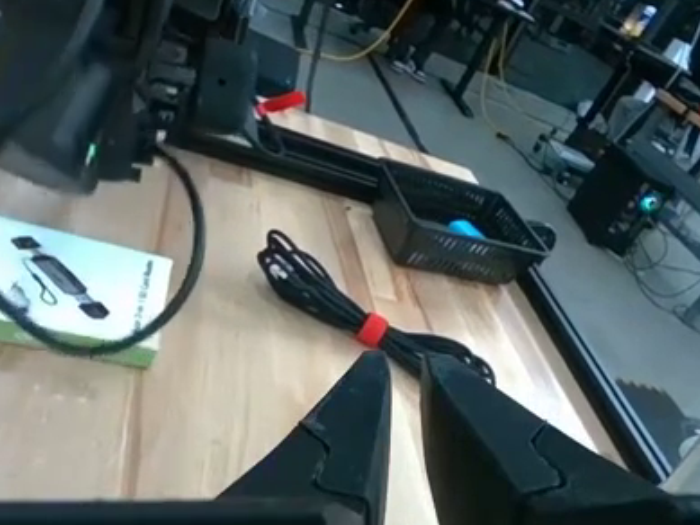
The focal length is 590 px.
When pixel (699, 403) and pixel (445, 416) are compared by distance to the camera, the closer is pixel (445, 416).
The depth at pixel (96, 484) is 26 cm.
The depth at pixel (641, 265) is 332 cm.
By my estimate, pixel (684, 238) is 320 cm from the camera.
The estimated depth of pixel (508, 101) from the camera is 478 cm.
From the viewpoint of this photo, pixel (222, 270) is 41 cm away.
